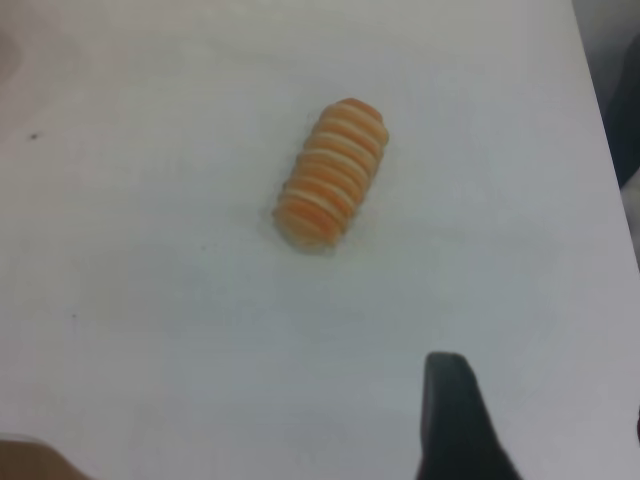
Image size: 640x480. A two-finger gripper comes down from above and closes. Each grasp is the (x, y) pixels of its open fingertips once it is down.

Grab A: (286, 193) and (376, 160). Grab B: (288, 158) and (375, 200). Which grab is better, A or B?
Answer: B

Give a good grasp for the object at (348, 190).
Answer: [[285, 159], [379, 196]]

